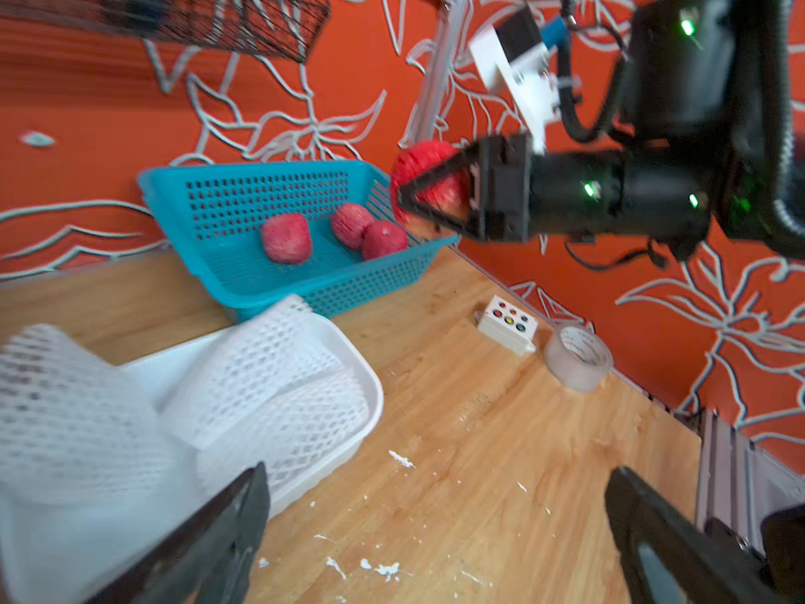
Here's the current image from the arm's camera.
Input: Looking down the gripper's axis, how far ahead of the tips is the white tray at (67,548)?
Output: Approx. 69 mm.
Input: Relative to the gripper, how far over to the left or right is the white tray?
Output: 252 mm to the left.
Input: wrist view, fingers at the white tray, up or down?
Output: Down.
